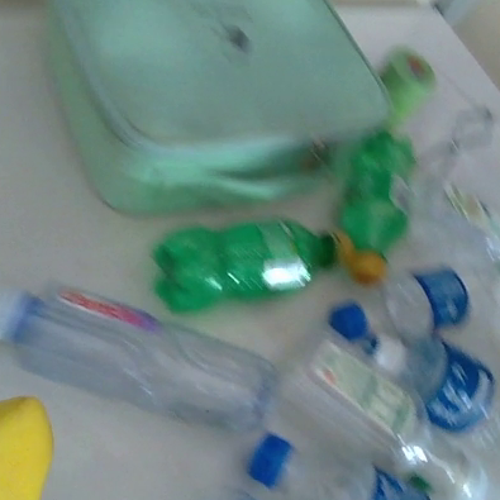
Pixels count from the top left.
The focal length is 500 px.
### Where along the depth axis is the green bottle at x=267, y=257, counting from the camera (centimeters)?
35

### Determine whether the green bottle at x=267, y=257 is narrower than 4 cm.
no

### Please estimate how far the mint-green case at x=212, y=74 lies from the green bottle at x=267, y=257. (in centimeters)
15

